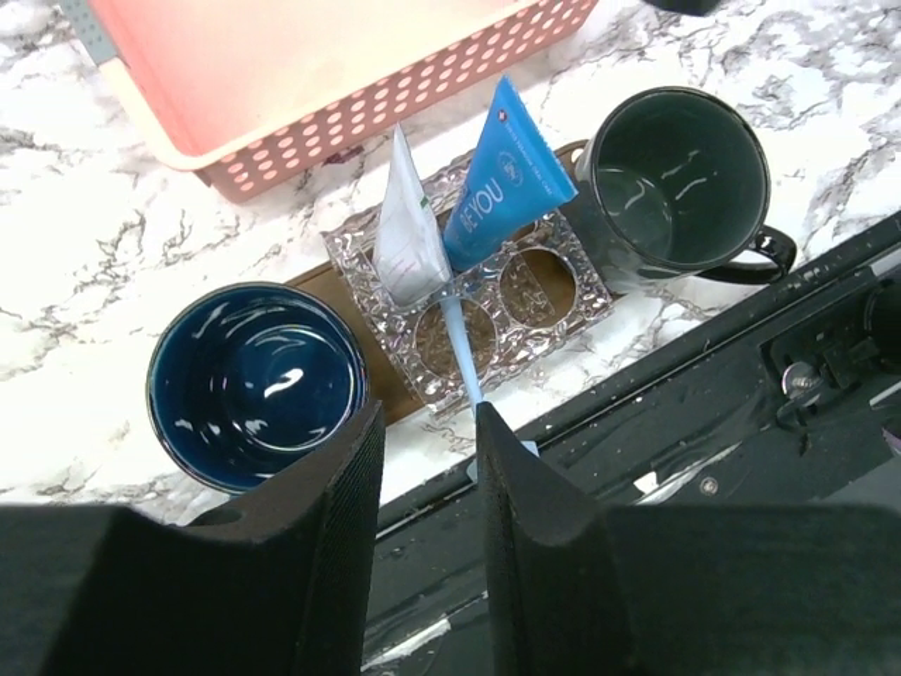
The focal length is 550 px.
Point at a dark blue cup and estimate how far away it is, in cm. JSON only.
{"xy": [258, 372], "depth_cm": 29.9}
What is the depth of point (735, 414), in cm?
37.8
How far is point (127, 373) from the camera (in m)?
0.325
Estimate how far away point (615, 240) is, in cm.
25.6
